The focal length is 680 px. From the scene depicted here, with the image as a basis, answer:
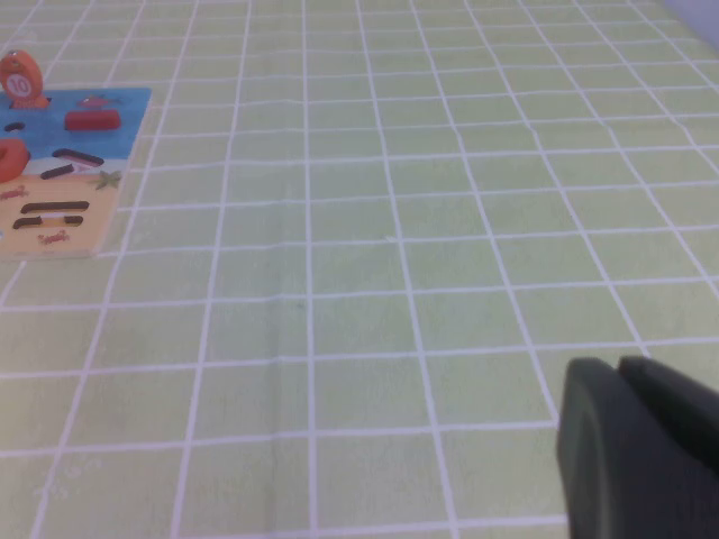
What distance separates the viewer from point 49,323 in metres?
0.310

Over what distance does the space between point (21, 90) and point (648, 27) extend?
474mm

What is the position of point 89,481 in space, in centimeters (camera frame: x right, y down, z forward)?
(-9.5, 7.4, 24.9)

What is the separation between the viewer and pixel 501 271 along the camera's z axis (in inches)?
13.10

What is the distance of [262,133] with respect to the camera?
438 millimetres

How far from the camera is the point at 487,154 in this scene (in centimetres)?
41.4

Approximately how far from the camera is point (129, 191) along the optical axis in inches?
15.34

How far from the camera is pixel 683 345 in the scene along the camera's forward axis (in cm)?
29.4

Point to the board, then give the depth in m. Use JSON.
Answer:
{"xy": [102, 190], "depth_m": 0.384}

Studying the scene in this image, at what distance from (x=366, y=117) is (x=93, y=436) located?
275 mm

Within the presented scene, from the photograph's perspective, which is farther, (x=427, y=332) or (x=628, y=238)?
(x=628, y=238)

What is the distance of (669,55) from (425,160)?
238 mm

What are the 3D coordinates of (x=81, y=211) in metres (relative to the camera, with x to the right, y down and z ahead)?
(-0.145, -0.036, 0.370)

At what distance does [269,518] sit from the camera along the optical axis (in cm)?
23.7

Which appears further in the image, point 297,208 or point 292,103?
point 292,103

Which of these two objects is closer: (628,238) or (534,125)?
(628,238)

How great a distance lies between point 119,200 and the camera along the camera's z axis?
0.383 meters

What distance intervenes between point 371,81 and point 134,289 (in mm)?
250
